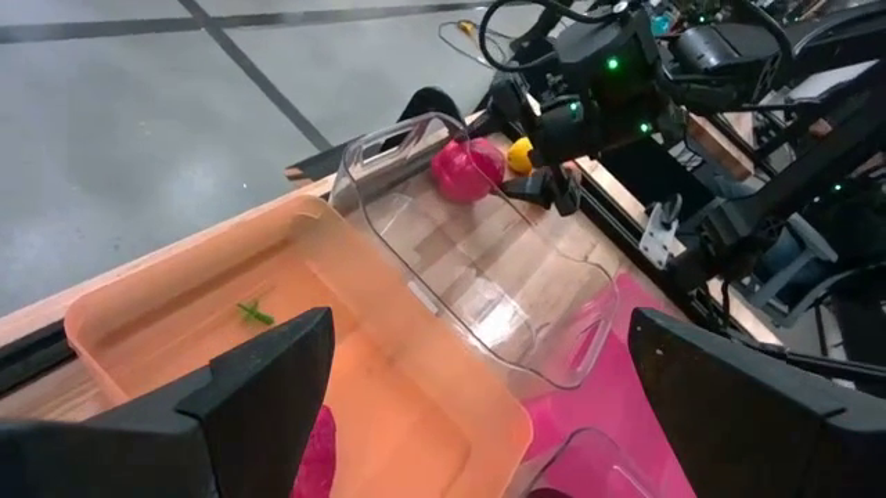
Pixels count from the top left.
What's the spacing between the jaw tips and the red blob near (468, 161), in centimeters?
43.7
